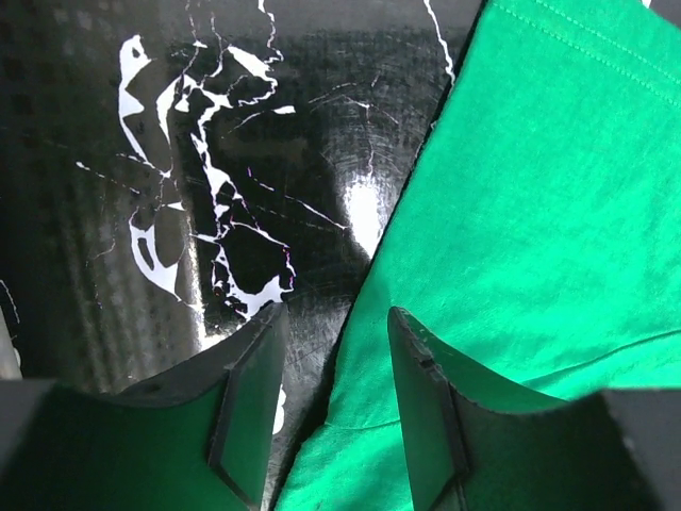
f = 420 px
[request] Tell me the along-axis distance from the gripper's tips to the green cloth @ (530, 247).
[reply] 2.6 centimeters
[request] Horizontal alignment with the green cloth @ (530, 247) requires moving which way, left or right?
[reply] right
